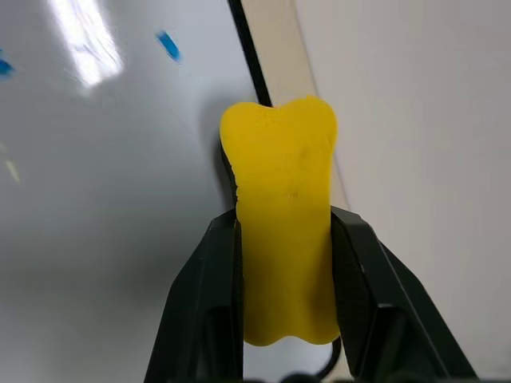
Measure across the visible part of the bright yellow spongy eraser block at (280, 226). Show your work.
Real span ≈ 6.4 cm
Opposite edges: (277, 107), (284, 336)
Span in pixels = √((284 − 277)² + (336 − 107)²) = 229 px
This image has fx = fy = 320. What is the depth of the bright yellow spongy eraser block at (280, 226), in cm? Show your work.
Distance from the camera = focal length × real span / span in pixels = 320 × 6.4 / 229 = 8.9 cm
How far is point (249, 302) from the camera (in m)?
0.08
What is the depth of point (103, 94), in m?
0.09
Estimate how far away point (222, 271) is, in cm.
6.7
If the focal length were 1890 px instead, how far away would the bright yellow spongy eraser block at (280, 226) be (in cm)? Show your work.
Distance from the camera = focal length × real span / span in pixels = 1890 × 6.4 / 229 = 52.8 cm
